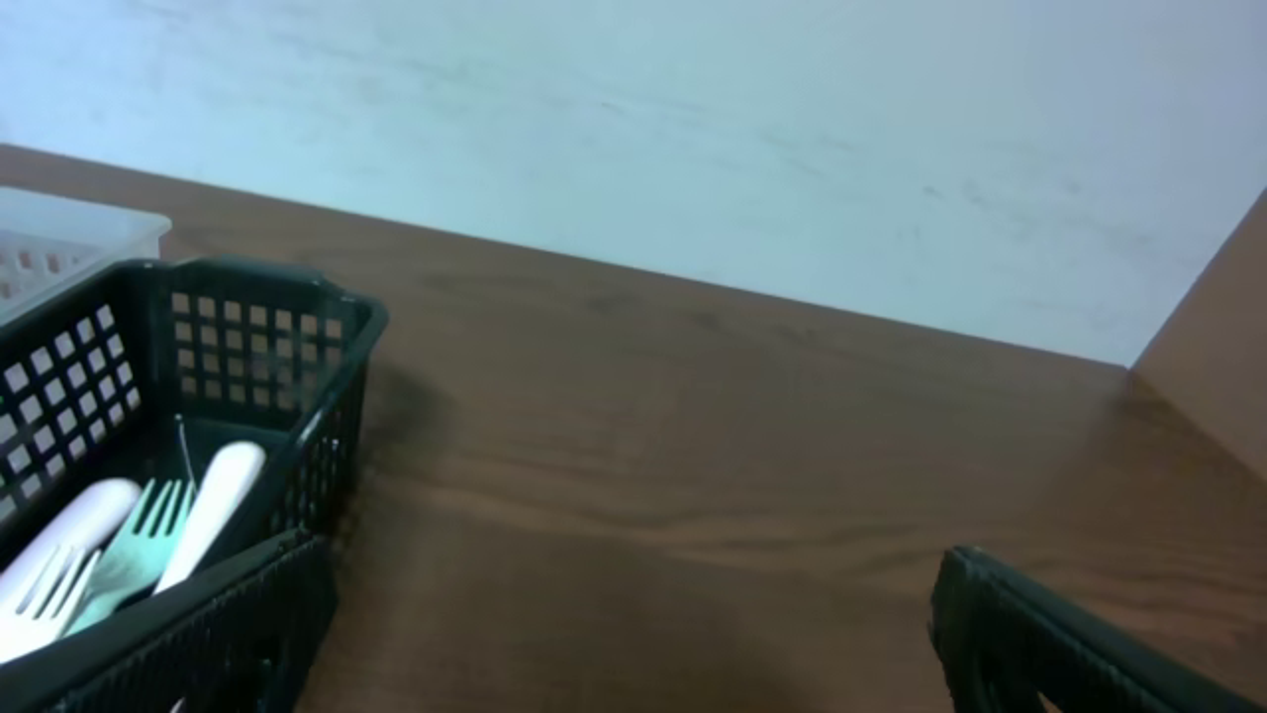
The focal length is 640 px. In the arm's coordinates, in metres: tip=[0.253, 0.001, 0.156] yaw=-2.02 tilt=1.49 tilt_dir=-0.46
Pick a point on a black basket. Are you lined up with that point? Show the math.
Black basket: pixel (297, 339)
Going straight down, the gripper lands: below the picture
Gap right in the picture ≈ -0.154 m
Gap up in the picture ≈ 0.216 m
Picture right, in the arm's axes = (cos(yaw), sin(yaw)) = (cos(-2.02), sin(-2.02)) = (-0.434, -0.901)
Picture up, in the arm's axes = (-sin(yaw), cos(yaw)) = (0.901, -0.434)
Move = gap right · picture right + gap up · picture up = -0.154 · (-0.434, -0.901) + 0.216 · (0.901, -0.434) = (0.261, 0.045) m
New position = tip + move = (0.253, 0.001) + (0.261, 0.045) = (0.514, 0.046) m
Length of the move = √(0.261² + 0.045²) = 0.265 m
Lined up (within 0.02 m)? 0.265 ≥ 0.02, so no
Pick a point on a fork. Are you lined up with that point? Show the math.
Fork: pixel (129, 545)
Going straight down, the gripper lands: below the picture
Gap right in the picture ≈ -0.186 m
Gap up in the picture ≈ 0.123 m
Picture right, in the arm's axes = (cos(yaw), sin(yaw)) = (cos(-2.02), sin(-2.02)) = (-0.434, -0.901)
Picture up, in the arm's axes = (-sin(yaw), cos(yaw)) = (0.901, -0.434)
Move = gap right · picture right + gap up · picture up = -0.186 · (-0.434, -0.901) + 0.123 · (0.901, -0.434) = (0.192, 0.114) m
New position = tip + move = (0.253, 0.001) + (0.192, 0.114) = (0.445, 0.115) m
Length of the move = √(0.192² + 0.114²) = 0.223 m
Lined up (within 0.02 m)? 0.223 ≥ 0.02, so no
